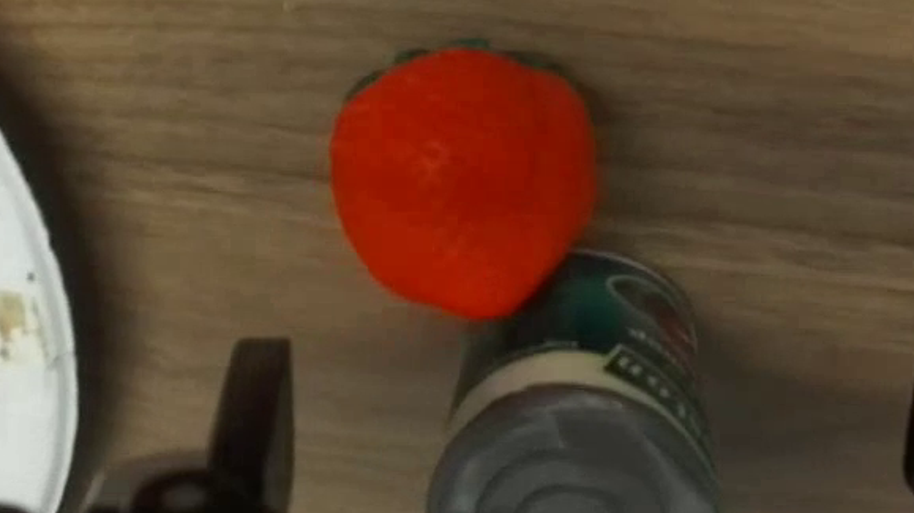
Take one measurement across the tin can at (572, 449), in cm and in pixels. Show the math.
Actual size ≈ 4.1 cm
Endpoints: (437, 466), (707, 433)
Size in pixels = sqrt((707 - 437)^2 + (466 - 433)^2) = 272 px
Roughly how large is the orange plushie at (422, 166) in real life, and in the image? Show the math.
Actual size ≈ 4.4 cm
Endpoints: (332, 138), (589, 218)
Size in pixels = sqrt((589 - 332)^2 + (218 - 138)^2) = 269 px
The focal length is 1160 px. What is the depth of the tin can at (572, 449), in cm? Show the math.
Distance from the camera = focal length * actual size / size in pixels = 1160 * 4.1 / 272 = 17.5 cm
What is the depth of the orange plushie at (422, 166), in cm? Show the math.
Distance from the camera = focal length * actual size / size in pixels = 1160 * 4.4 / 269 = 19.0 cm
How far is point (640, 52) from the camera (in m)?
0.210
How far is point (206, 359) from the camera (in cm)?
24.9
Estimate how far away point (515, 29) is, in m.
0.213
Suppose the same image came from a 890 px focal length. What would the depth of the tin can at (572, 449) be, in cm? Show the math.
Distance from the camera = focal length * actual size / size in pixels = 890 * 4.1 / 272 = 13.4 cm
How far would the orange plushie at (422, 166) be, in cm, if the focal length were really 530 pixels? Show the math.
Distance from the camera = focal length * actual size / size in pixels = 530 * 4.4 / 269 = 8.7 cm
